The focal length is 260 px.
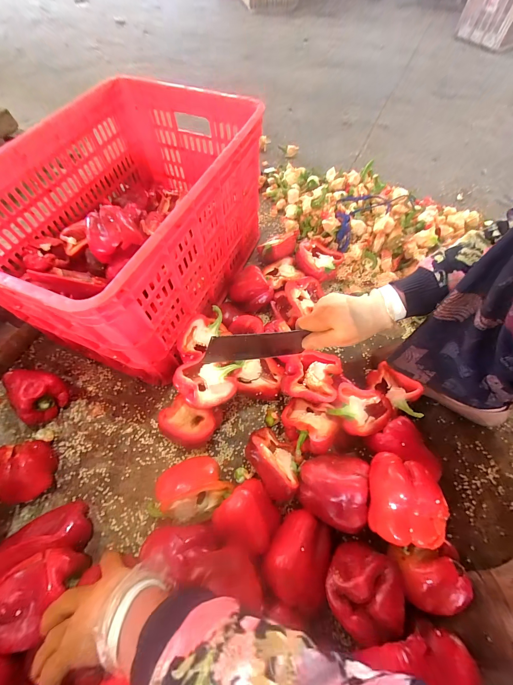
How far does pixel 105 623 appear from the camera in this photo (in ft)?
0.822

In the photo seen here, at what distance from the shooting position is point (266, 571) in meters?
0.366

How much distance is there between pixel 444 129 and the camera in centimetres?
108.9

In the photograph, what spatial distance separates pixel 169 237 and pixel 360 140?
1059mm

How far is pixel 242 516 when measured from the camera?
0.376m

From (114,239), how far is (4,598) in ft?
1.762

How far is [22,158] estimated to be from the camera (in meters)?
0.444

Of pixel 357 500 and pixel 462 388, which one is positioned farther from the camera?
pixel 462 388

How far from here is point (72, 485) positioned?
0.464 meters

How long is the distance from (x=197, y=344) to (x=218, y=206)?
9.93 inches

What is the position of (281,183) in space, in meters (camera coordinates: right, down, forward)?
(0.077, -0.492, 0.804)

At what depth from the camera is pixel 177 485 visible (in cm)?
38.7

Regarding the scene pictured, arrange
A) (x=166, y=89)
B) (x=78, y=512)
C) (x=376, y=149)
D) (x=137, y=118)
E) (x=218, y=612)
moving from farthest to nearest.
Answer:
(x=376, y=149) → (x=137, y=118) → (x=166, y=89) → (x=78, y=512) → (x=218, y=612)

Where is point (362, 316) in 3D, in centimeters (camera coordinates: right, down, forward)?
(14.0, -3.5, 34.5)

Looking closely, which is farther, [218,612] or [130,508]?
[130,508]

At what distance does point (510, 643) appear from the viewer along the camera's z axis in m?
0.344

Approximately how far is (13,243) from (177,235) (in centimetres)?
34.6

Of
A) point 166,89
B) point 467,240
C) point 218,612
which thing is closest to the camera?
point 218,612

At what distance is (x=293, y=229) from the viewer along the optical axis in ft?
2.342

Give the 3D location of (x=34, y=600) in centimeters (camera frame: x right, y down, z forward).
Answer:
(-29.8, 34.6, 34.9)

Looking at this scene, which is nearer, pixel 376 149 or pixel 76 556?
pixel 76 556

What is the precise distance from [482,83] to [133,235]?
4.499 feet

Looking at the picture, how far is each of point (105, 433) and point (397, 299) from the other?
55.6 centimetres
